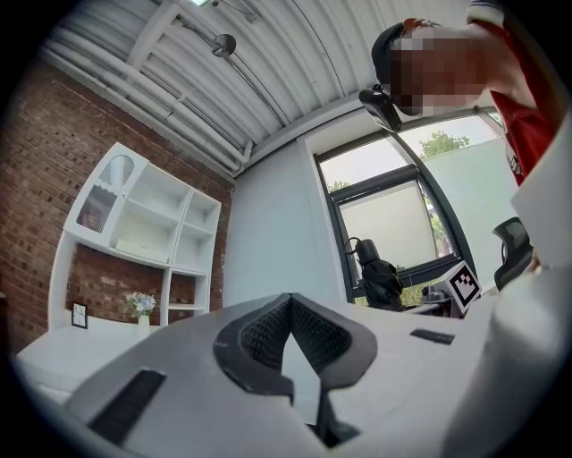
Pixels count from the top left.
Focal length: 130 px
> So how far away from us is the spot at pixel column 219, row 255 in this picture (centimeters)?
140.9 cm
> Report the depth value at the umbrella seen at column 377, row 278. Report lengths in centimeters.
20.9 cm
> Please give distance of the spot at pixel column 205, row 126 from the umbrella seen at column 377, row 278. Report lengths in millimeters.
1747 mm
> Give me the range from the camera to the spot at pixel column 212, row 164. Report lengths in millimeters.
1590 mm
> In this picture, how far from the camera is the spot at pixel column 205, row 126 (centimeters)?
106.6 cm
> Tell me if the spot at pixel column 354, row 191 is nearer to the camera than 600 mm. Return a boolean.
false
